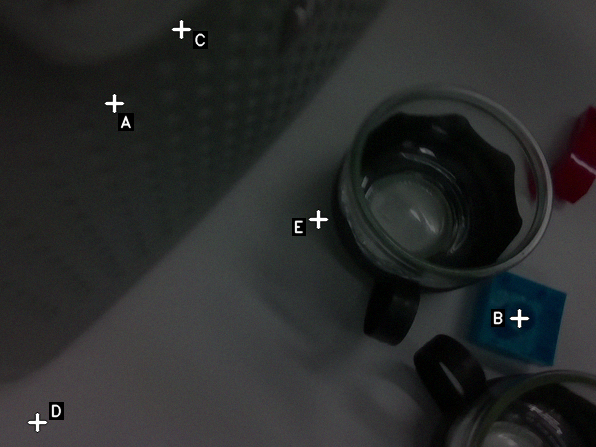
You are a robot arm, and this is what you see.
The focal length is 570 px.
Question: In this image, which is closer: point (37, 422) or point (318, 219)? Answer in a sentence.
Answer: Point (37, 422) is nearer the lens.

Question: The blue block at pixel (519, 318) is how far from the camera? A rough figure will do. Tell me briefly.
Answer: Around 234 mm.

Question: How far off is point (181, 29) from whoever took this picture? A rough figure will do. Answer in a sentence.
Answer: Its depth is about 102 mm.

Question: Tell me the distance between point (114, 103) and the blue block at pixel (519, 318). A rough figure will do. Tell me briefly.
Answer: Somewhere around 190 mm.

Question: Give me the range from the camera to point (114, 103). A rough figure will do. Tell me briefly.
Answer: 104 mm, roughly.

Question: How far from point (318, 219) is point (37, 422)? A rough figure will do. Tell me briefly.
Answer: Roughly 134 mm.

